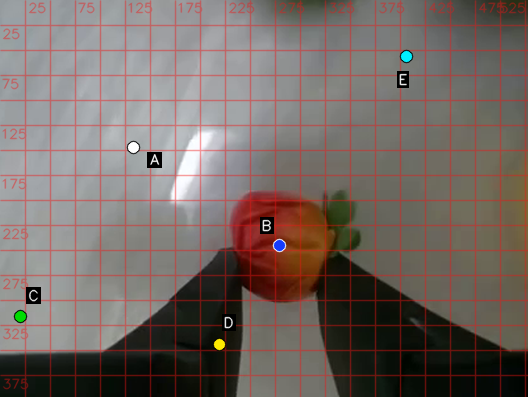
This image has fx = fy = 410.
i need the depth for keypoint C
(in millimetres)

~157 millimetres.

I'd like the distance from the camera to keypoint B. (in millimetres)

~103 millimetres.

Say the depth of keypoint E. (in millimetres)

~153 millimetres.

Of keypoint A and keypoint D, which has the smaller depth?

Keypoint D.

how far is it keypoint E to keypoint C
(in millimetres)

~179 millimetres.

